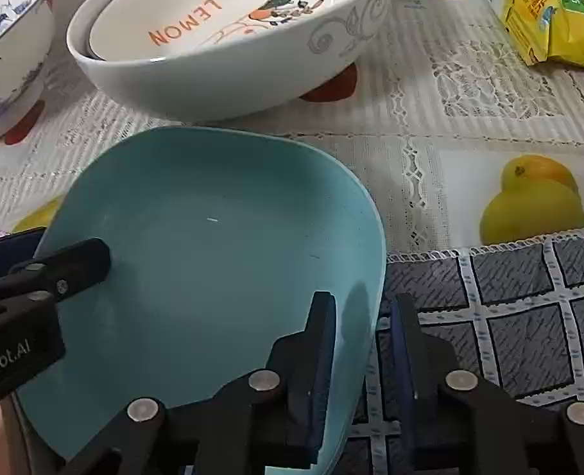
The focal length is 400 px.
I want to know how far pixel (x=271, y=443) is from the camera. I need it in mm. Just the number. 68
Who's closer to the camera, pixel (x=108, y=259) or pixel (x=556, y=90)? pixel (x=108, y=259)
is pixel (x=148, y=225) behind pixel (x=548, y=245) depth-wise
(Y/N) Y
